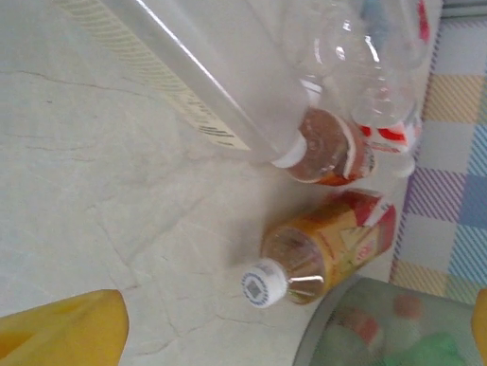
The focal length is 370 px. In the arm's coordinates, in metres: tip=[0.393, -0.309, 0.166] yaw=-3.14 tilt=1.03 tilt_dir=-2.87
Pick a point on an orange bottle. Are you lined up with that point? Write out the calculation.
Orange bottle: pixel (325, 253)
Going straight down, the gripper lands at: (32, 212)
Offset right in the picture ~ 0.163 m
Offset up in the picture ~ -0.070 m
Picture right, in the arm's axes = (cos(yaw), sin(yaw)) = (cos(-3.14), sin(-3.14)) = (-1.000, -0.002)
Picture up, in the arm's axes = (-sin(yaw), cos(yaw)) = (0.002, -1.000)
Move = offset right * picture right + offset up * picture up = 0.163 * (-1.000, -0.002) + (-0.070) * (0.002, -1.000) = (-0.163, 0.070) m
New position = tip + move = (0.393, -0.309) + (-0.163, 0.070) = (0.230, -0.239) m
Distance to move = sqrt((-0.163)**2 + 0.070**2) = 0.177 m
Lined up (within 0.02 m)? 0.177 >= 0.02, so no
